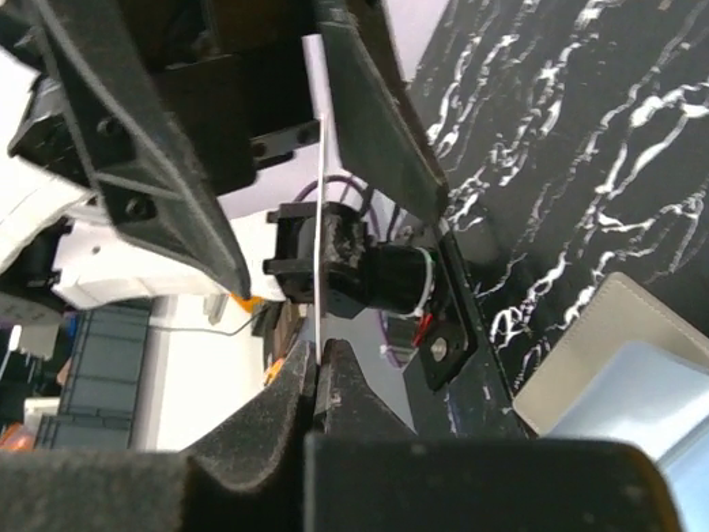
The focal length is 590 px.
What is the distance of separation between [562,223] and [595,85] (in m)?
0.092

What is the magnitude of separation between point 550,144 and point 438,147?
0.596 ft

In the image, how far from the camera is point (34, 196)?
376 millimetres

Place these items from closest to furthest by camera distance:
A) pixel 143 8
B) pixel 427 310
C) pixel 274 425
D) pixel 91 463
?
pixel 91 463, pixel 274 425, pixel 143 8, pixel 427 310

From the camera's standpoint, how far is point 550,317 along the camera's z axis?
381 millimetres

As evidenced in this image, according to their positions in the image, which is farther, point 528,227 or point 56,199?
point 528,227

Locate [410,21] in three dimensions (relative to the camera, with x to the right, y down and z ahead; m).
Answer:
(0.063, -0.275, 0.670)

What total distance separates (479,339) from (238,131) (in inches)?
11.67

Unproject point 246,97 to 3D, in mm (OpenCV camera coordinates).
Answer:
(-40, -62, 220)

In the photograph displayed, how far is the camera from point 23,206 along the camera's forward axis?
386 millimetres

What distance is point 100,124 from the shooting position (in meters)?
0.185

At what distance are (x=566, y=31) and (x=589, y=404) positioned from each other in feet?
0.922

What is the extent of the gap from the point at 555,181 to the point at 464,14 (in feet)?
0.882

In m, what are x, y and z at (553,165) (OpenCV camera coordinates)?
(0.138, -0.070, 0.411)

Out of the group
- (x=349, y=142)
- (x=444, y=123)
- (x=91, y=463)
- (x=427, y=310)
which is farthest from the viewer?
(x=444, y=123)

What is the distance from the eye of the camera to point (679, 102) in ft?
1.043

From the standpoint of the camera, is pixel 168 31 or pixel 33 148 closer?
pixel 168 31

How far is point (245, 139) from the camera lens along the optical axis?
223mm

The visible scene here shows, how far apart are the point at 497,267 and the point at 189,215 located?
318 mm

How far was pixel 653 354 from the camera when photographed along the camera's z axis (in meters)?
0.262

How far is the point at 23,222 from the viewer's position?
1.330ft

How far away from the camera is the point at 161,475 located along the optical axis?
3.2 cm
